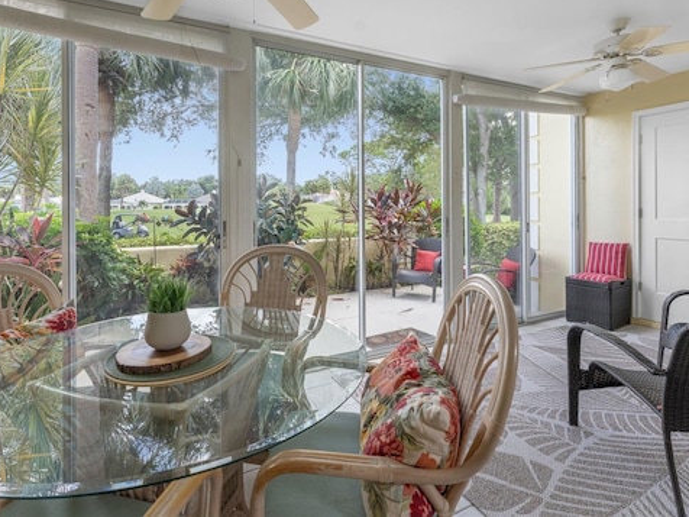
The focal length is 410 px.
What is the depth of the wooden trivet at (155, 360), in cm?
128.7
